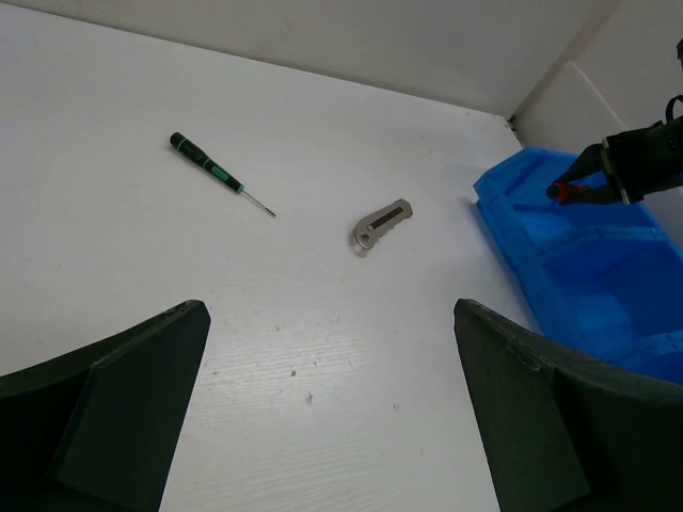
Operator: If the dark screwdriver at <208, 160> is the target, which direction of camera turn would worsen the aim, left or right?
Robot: right
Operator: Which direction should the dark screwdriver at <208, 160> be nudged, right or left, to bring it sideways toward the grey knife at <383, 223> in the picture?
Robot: right
